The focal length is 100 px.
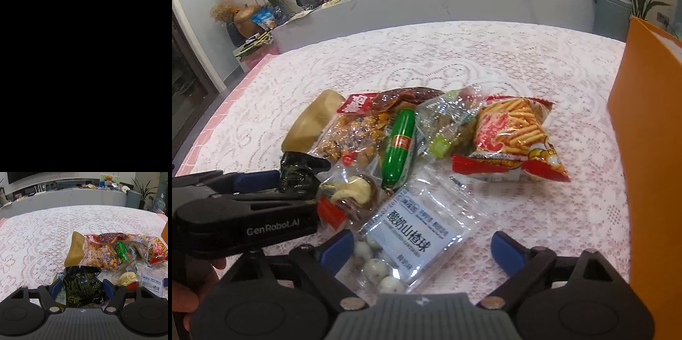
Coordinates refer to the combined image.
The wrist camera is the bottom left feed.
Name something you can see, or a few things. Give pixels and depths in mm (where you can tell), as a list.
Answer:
- black foil packet (82, 287): 130 mm
- lace tablecloth (31, 249)

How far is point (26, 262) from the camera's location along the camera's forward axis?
18.8cm

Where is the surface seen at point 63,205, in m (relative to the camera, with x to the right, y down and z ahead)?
(-0.333, -0.823, 1.401)

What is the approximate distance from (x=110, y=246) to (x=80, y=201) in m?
1.484

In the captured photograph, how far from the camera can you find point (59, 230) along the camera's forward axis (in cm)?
26.9

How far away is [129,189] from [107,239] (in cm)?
175.3

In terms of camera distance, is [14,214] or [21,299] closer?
[21,299]

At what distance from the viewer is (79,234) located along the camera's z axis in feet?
0.678

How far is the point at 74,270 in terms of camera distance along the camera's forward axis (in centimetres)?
14.8

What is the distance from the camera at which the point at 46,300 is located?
70 millimetres

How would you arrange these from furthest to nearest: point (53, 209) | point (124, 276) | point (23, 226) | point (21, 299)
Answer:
point (53, 209) > point (23, 226) > point (124, 276) > point (21, 299)

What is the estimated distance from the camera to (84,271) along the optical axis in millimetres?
149

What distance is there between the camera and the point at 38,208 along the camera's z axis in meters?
1.333

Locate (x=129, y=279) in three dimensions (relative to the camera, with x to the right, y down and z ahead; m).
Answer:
(0.073, 0.037, 0.138)

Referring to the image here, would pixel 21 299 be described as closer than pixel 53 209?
Yes

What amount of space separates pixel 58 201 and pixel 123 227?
4.622 ft

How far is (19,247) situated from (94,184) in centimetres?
181.7

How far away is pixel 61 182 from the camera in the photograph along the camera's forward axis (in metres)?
1.326
